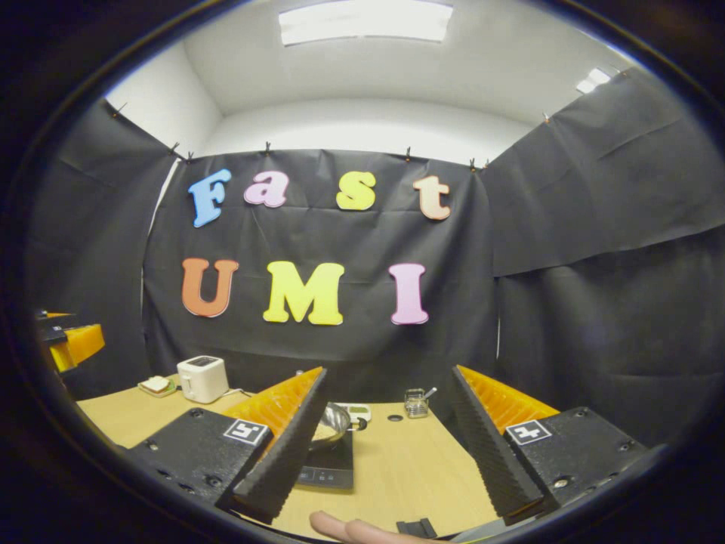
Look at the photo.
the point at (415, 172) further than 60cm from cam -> yes
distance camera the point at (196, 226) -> around 109.5cm
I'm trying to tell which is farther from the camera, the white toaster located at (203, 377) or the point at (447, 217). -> the point at (447, 217)
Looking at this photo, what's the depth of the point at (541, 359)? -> around 69.3cm
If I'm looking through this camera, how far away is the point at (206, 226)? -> around 110.8cm
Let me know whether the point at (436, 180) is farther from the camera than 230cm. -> no
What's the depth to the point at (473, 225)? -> around 116.6cm
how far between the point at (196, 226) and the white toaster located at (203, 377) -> around 90.4cm
